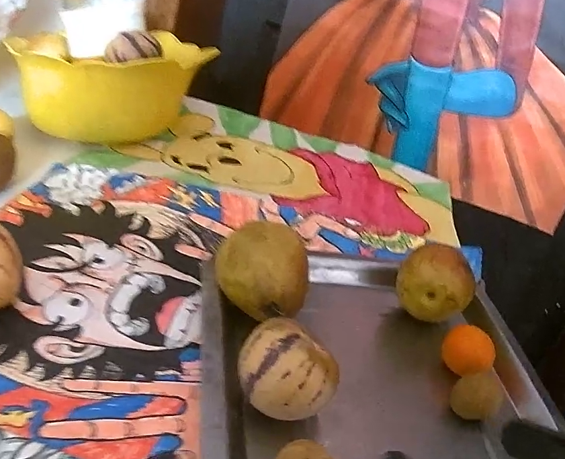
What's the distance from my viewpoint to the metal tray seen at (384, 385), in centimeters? 26.7 centimeters
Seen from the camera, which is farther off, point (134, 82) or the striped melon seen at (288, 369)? point (134, 82)
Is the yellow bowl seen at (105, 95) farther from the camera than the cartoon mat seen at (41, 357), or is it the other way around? the yellow bowl
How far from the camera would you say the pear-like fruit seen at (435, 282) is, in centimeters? 29.9 centimeters
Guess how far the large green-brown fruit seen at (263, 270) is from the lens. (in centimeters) 27.2 centimeters
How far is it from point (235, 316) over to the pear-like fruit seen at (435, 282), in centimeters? 12.4 centimeters
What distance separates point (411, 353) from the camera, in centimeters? 29.6 centimeters
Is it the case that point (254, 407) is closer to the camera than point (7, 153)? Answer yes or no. yes
